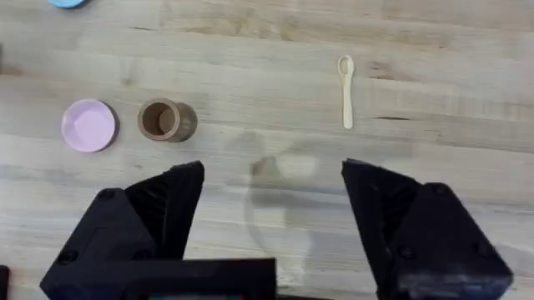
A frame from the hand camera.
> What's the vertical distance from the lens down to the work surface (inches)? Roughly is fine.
roughly 18 inches
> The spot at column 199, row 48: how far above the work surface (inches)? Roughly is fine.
roughly 0 inches
